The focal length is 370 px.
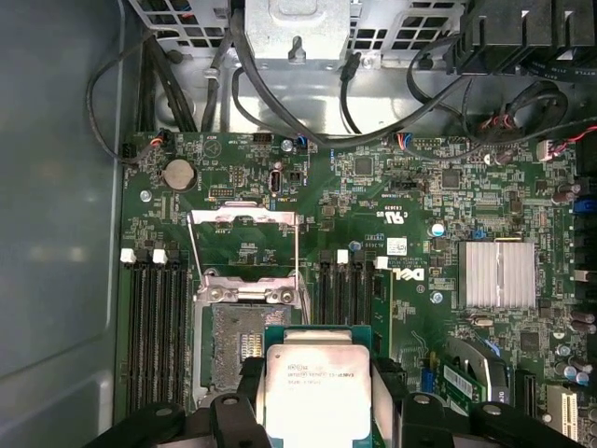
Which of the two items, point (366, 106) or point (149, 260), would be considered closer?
point (149, 260)

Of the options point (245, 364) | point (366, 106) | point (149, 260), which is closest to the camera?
point (245, 364)

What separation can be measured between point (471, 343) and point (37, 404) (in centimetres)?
22.2

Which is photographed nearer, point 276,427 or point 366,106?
point 276,427

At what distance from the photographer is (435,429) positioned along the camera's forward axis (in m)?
0.093

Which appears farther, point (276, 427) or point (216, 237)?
point (216, 237)

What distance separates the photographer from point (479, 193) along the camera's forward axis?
24.5 centimetres

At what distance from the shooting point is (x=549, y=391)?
236 millimetres

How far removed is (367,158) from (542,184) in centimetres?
11.7

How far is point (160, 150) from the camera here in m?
0.251

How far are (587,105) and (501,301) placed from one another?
0.145 m

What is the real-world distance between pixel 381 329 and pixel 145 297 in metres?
0.152

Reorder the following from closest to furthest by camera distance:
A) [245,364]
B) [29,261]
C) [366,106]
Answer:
[245,364]
[29,261]
[366,106]

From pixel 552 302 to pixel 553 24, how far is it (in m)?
0.167

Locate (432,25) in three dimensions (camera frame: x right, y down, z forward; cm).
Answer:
(8.5, -12.6, 22.8)

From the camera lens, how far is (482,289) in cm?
23.2

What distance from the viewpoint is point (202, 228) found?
247mm

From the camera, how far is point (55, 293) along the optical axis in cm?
18.7

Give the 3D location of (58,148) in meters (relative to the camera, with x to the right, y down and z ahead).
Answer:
(-0.121, -0.040, 0.186)

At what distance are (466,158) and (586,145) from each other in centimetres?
7.6

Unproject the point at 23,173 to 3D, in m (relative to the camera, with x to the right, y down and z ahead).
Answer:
(-0.121, -0.024, 0.162)

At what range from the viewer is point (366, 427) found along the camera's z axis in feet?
0.500

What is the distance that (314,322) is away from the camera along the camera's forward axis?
0.241 metres
